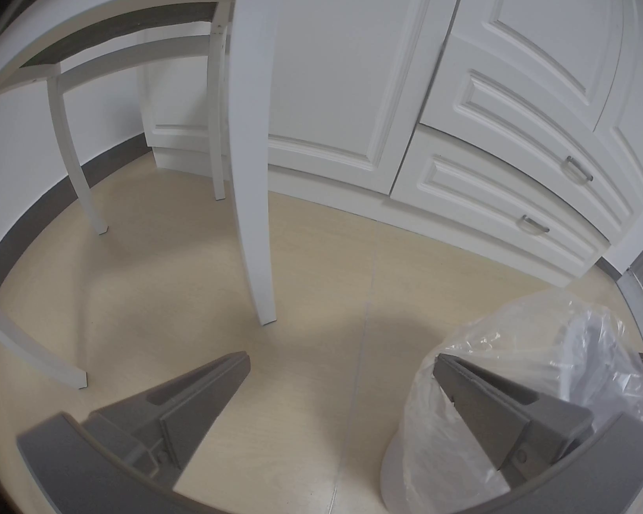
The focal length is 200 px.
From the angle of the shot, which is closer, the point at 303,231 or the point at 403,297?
the point at 403,297

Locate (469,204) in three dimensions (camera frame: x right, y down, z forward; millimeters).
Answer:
(347, -126, 400)

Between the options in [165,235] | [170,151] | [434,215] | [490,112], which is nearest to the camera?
[490,112]

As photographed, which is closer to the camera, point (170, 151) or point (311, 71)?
point (311, 71)

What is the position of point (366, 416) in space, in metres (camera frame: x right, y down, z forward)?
(0.056, 0.214, 0.225)

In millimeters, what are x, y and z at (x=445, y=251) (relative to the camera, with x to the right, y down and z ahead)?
(325, -14, 478)

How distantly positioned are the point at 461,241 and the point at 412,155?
11.12 inches

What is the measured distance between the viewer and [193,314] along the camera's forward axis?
11.49 inches

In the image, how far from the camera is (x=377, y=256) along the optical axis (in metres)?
0.433

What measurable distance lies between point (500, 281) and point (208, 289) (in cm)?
69.3

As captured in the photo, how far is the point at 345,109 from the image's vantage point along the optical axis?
35.0 cm

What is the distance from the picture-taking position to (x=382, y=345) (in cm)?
29.7

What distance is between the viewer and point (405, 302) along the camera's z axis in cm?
35.9

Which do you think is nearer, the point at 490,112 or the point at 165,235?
the point at 490,112

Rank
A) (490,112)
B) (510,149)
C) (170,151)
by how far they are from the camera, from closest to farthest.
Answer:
(490,112), (510,149), (170,151)

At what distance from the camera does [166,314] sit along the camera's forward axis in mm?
282

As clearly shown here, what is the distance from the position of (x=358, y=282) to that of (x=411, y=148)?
0.294 metres

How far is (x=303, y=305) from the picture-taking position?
332mm

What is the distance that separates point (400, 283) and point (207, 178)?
61.8cm

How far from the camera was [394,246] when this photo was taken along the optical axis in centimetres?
46.2

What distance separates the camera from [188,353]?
0.821 ft

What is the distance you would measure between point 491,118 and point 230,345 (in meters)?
0.594

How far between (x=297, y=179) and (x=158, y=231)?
14.05 inches
